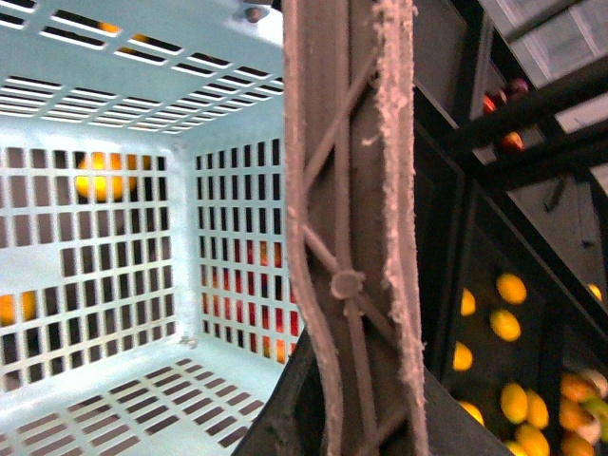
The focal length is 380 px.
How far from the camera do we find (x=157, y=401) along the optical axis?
0.294m

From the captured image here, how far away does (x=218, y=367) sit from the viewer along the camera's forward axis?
33.5cm

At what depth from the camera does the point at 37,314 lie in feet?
0.934

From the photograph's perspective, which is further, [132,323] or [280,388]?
[132,323]

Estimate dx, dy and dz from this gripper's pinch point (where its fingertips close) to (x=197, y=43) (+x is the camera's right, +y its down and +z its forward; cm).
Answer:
(-6.1, -10.8, 7.7)

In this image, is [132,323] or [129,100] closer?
[129,100]

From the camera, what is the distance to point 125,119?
289 millimetres

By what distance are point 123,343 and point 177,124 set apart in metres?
0.196

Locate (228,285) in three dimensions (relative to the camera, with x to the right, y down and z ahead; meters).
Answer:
(-0.069, 0.048, 0.347)

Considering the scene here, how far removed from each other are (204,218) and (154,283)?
7.7cm

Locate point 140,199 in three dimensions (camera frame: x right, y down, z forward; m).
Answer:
(-0.146, -0.030, 0.337)

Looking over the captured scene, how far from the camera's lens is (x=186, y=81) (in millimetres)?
222

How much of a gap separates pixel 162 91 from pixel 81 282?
173 mm

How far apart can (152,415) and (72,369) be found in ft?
0.268

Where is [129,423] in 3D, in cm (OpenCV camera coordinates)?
(-12.5, 13.7, 27.0)

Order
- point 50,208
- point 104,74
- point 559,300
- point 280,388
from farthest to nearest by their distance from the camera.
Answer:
point 559,300 → point 50,208 → point 104,74 → point 280,388

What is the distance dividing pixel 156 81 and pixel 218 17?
0.255 ft

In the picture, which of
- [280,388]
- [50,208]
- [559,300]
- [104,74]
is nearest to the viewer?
[280,388]

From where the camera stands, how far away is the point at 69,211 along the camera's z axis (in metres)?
0.296

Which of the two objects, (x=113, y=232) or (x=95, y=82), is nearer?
(x=95, y=82)

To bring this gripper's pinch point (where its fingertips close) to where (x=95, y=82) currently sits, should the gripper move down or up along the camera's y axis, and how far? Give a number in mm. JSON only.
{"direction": "up", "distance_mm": 104}

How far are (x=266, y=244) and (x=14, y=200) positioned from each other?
0.188 meters

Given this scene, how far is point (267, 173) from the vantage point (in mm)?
301

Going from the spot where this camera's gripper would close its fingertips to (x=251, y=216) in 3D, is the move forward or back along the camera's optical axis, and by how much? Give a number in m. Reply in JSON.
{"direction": "forward", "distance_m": 0.222}

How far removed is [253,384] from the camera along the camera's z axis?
1.010 feet

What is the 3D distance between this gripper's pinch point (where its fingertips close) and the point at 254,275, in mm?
234

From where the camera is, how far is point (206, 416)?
0.911 feet
